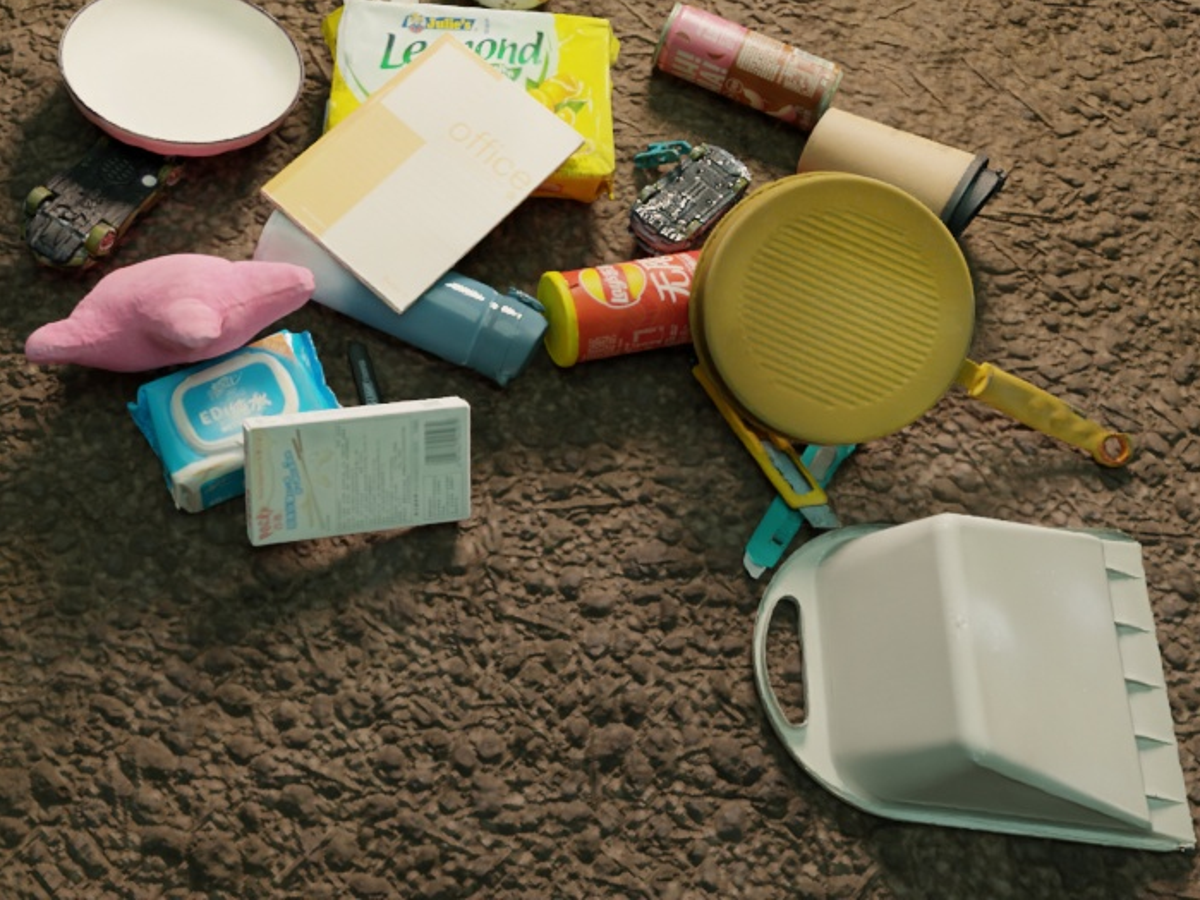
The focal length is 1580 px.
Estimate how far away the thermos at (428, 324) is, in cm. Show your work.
Opposite edges: (263, 226), (536, 349)
Actual size across the line of sight ~ 22.2 cm
Apparent size = sqrt((536 - 263)**2 + (349 - 226)**2) = 299 px
Depth = focal length * actual size / apparent size = 1580 * 22.2 / 299 = 117.3 cm
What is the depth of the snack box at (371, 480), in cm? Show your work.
Opposite edges: (244, 482), (471, 456)
Actual size across the line of sight ~ 15.6 cm
Apparent size = sqrt((471 - 244)**2 + (482 - 456)**2) = 228 px
Depth = focal length * actual size / apparent size = 1580 * 15.6 / 228 = 108.1 cm
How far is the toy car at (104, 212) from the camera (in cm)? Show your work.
Opposite edges: (44, 265), (156, 154)
Actual size across the line of sight ~ 12.1 cm
Apparent size = sqrt((156 - 44)**2 + (265 - 154)**2) = 158 px
Depth = focal length * actual size / apparent size = 1580 * 12.1 / 158 = 121.0 cm
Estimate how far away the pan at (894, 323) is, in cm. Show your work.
Opposite edges: (737, 407), (1129, 437)
Actual size across the line of sight ~ 28.3 cm
Apparent size = sqrt((1129 - 737)**2 + (437 - 407)**2) = 393 px
Depth = focal length * actual size / apparent size = 1580 * 28.3 / 393 = 113.8 cm
